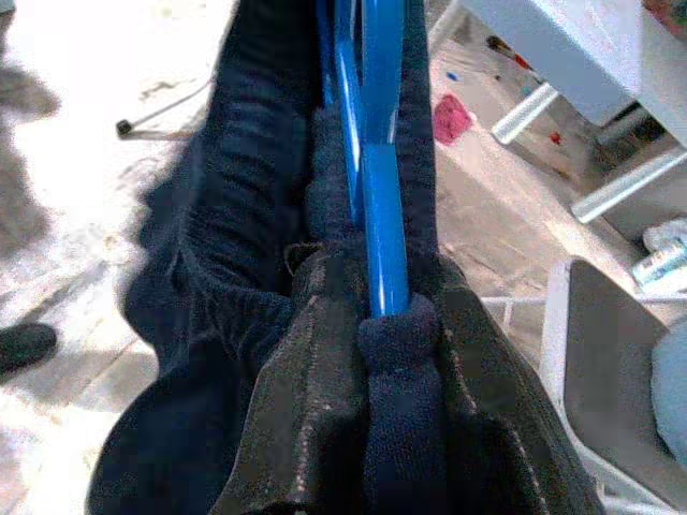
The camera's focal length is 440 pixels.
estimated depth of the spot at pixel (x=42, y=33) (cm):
98.4
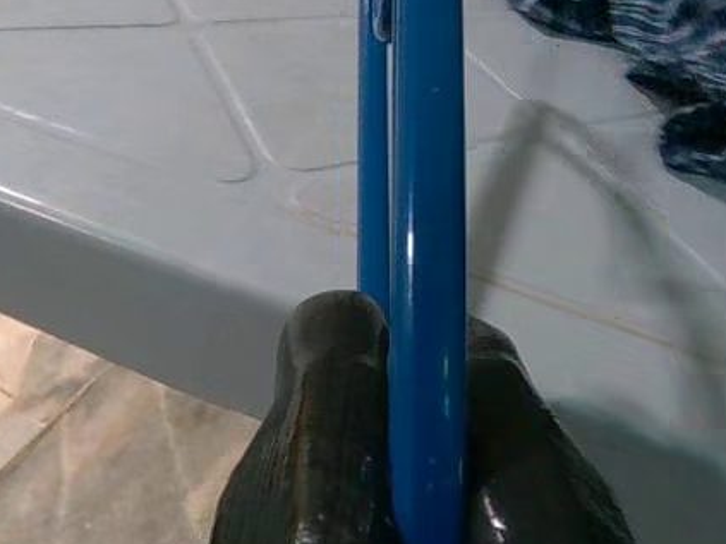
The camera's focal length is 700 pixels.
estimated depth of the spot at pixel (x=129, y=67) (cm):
23.5
